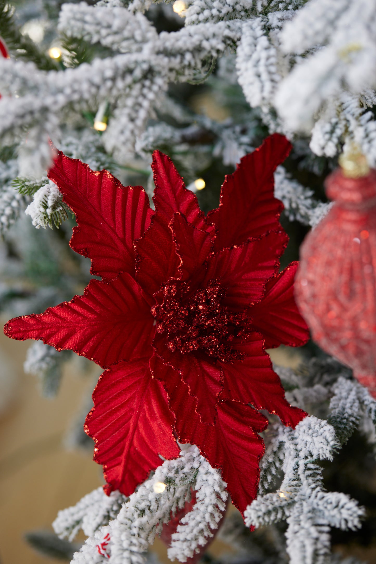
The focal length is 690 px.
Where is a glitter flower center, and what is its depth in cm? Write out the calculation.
Pixel: (200, 320)
Opposite edges: (160, 302), (242, 339)
Size in pixels = √((242 − 160)² + (339 − 302)²) = 90 px
Actual size ≈ 5.6 cm
Distance = focal length × actual size / size in pixels = 690 × 5.6 / 90 = 42.9 cm
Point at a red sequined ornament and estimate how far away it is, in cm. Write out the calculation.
Pixel: (179, 317)
Opposite edges: (162, 153), (241, 508)
Size in pixels = √((241 − 162)² + (508 − 153)²) = 364 px
Actual size ≈ 23.0 cm
Distance = focal length × actual size / size in pixels = 690 × 23.0 / 364 = 43.6 cm
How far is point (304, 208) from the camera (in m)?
0.510
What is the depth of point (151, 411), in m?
0.441
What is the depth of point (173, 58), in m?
0.404
